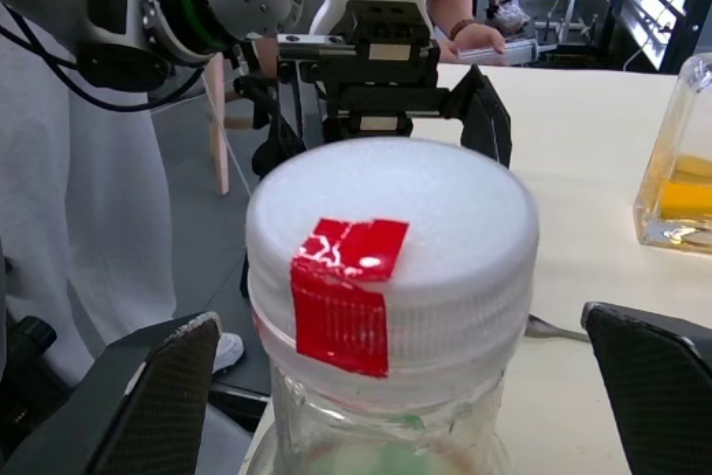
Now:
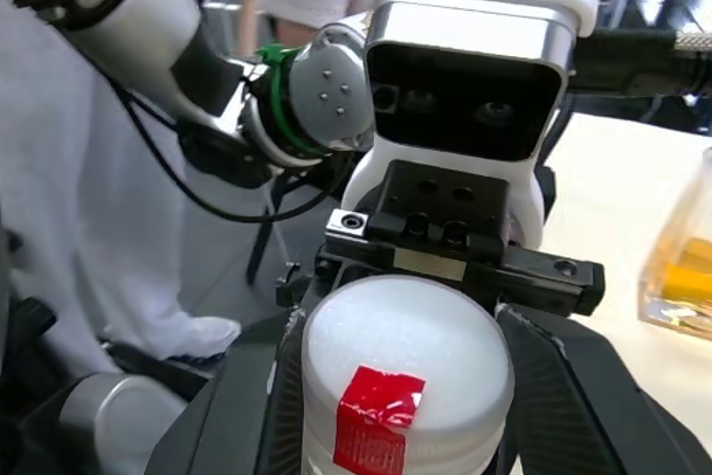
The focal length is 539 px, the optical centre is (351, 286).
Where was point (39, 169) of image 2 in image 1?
[24, 190]
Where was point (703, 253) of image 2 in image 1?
[694, 169]
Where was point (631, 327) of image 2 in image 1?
[635, 252]
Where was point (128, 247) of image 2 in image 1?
[120, 267]
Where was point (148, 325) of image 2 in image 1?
hidden
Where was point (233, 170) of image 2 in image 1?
moved
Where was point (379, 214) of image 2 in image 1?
moved
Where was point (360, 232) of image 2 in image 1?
moved
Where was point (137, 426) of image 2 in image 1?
hidden
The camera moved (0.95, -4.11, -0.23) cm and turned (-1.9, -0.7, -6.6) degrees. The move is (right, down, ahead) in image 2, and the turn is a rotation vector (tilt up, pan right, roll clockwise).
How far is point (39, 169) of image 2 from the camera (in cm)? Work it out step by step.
Same point in image 1: (24, 190)
Lens distortion: small
Without the rotation = (24, 190) rotated by (1.9, 0.7, 6.6) degrees = (45, 136)
Parallax in y = 136 - 169 = -33 px
Pixels from centre = 136 - 286 = -150 px
Depth = (focal length * move down - pixels from centre * move ahead) / parallax = (539 * (-4.11) - (-150) * (-0.23)) / (-33) = (-2215.29 - 34.5) / (-33) = -2249.79 / (-33) = 68.2 cm
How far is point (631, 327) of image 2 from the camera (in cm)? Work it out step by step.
Same point in image 1: (635, 252)
Lens distortion: small
Without the rotation = (635, 252) rotated by (1.9, 0.7, 6.6) degrees = (647, 267)
Parallax in y = 267 - 327 = -60 px
Pixels from centre = 267 - 286 = -19 px
Depth = (focal length * move down - pixels from centre * move ahead) / parallax = (539 * (-4.11) - (-19) * (-0.23)) / (-60) = (-2215.29 - 4.37) / (-60) = -2219.66 / (-60) = 37.0 cm
